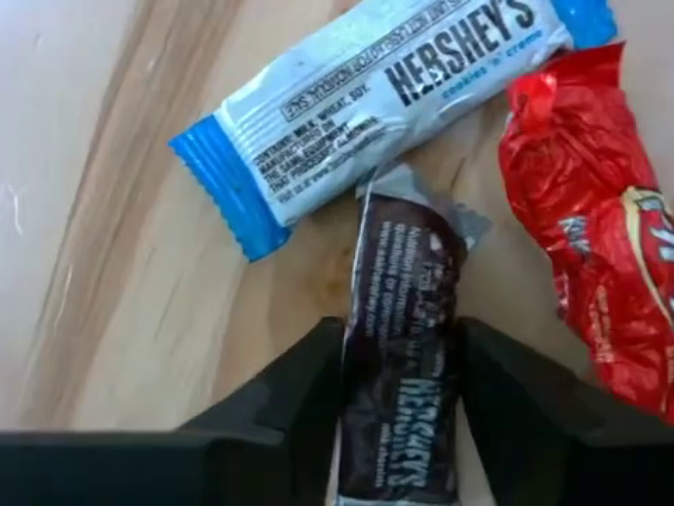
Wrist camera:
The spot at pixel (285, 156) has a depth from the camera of 9.6 cm.
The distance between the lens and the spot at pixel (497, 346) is 8.7 cm.
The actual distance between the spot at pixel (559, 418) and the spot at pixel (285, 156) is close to 6.9 cm.
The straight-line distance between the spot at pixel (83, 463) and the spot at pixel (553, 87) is 9.1 cm.
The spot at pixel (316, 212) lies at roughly 10.6 cm from the camera.
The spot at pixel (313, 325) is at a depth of 11.0 cm.
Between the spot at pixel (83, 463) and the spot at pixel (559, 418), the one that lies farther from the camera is the spot at pixel (559, 418).
